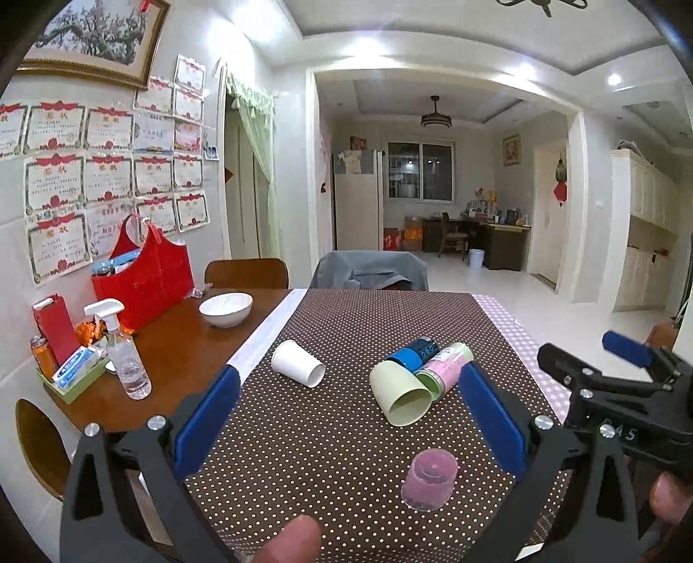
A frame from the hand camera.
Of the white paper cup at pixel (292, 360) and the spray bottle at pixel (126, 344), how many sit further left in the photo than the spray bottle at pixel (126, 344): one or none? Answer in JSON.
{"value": "none"}
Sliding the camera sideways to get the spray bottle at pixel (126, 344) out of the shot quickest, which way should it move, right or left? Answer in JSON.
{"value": "right"}
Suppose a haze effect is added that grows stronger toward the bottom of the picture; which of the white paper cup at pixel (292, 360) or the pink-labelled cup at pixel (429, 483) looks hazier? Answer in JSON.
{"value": "the pink-labelled cup"}
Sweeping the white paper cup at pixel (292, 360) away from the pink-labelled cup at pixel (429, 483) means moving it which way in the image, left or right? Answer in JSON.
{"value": "left"}
